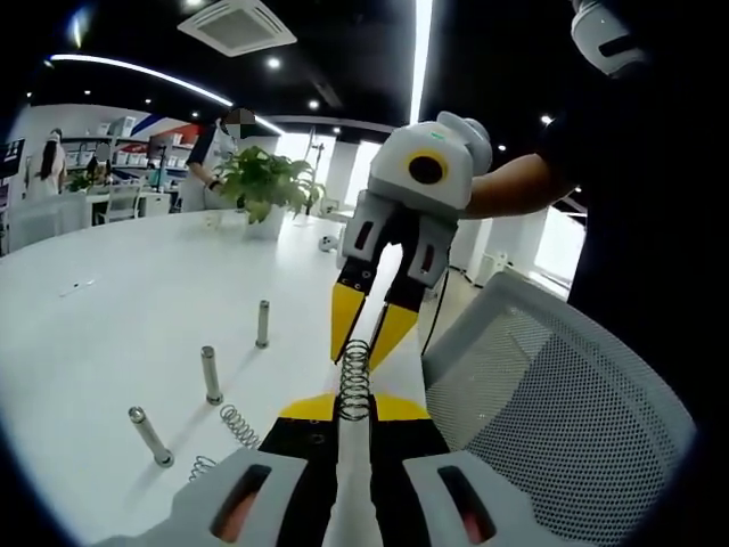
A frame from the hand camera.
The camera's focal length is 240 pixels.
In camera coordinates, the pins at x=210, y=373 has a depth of 6.1in.
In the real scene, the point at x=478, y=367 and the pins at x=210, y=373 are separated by 10.9in, point to point.
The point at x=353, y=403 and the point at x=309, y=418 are 1.1in apart.
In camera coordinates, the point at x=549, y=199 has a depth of 10.5in.
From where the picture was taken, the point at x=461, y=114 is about 118.7in away.
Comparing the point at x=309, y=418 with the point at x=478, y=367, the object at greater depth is the point at x=478, y=367.
